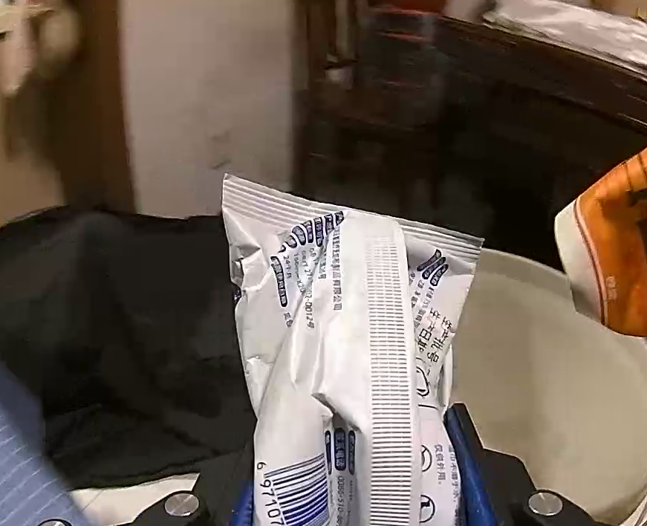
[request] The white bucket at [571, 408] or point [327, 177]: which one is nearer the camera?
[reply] The white bucket at [571, 408]
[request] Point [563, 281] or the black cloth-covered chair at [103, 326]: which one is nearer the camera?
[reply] Point [563, 281]
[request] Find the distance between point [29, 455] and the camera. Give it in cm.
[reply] About 24 cm
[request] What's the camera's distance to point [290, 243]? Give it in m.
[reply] About 0.11 m
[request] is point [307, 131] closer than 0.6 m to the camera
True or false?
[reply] False
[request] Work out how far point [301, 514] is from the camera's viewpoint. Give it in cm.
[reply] About 8 cm
